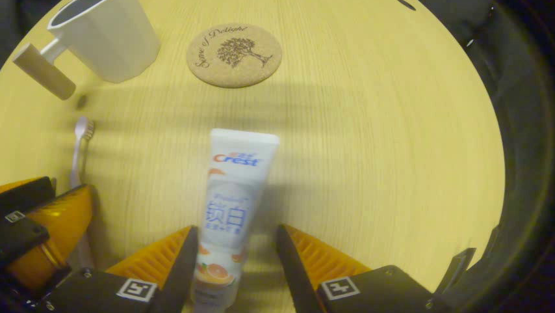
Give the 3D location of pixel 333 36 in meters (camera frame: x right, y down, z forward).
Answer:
(0.080, -0.170, 0.227)

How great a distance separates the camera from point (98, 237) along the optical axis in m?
0.136

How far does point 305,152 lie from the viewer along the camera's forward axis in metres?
0.183

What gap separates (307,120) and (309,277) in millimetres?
145

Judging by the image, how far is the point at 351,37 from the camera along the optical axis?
23.1 cm

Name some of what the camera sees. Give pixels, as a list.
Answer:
- toothpaste [229, 215]

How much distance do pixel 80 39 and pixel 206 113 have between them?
0.142 meters

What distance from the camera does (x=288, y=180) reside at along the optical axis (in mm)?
176

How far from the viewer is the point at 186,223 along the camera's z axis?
6.10 inches

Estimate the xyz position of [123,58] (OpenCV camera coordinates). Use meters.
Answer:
(-0.140, -0.112, 0.146)

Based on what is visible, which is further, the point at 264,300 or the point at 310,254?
the point at 264,300

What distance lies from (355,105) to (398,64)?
0.121 meters

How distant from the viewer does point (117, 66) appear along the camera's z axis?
0.150 metres

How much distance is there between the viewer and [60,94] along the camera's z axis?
0.406 feet

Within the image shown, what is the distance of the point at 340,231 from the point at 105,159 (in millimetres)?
231

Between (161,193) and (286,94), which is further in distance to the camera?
(286,94)

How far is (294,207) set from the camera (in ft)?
0.560
